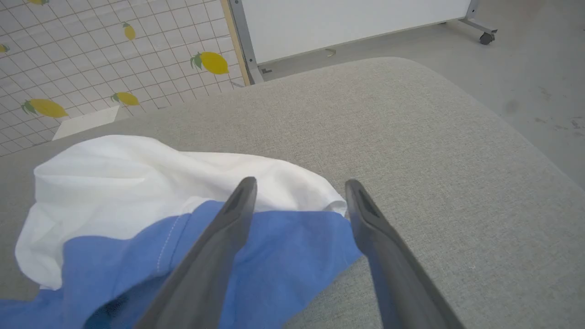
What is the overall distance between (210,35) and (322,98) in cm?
58.7

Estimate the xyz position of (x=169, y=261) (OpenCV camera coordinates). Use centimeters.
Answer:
(-8.3, 6.6, 15.1)

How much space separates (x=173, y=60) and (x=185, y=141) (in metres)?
0.606

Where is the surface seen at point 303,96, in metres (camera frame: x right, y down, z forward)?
(0.016, -0.104, 0.344)

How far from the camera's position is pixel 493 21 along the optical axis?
123.3 centimetres

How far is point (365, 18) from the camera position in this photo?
3.288 ft

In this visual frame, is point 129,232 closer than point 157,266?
No

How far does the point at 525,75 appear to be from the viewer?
903 mm

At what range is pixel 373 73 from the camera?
378 mm

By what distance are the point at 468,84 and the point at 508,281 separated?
39.58 inches

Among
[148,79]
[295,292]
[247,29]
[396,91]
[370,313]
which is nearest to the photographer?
[295,292]

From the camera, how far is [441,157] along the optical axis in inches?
10.01

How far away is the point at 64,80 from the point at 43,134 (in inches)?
10.69

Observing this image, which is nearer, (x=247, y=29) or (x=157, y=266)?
(x=157, y=266)

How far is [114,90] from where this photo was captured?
0.759 metres

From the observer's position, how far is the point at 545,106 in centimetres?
78.6

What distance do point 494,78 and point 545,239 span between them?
41.03 inches

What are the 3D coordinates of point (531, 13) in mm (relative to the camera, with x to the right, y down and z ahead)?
(1438, -911, 1258)

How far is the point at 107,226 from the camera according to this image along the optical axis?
0.173 metres

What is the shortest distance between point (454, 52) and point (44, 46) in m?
1.594

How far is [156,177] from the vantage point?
0.208 m

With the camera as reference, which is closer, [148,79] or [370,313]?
[370,313]

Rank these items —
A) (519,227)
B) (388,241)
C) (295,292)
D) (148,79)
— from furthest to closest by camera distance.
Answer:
(148,79) → (519,227) → (295,292) → (388,241)
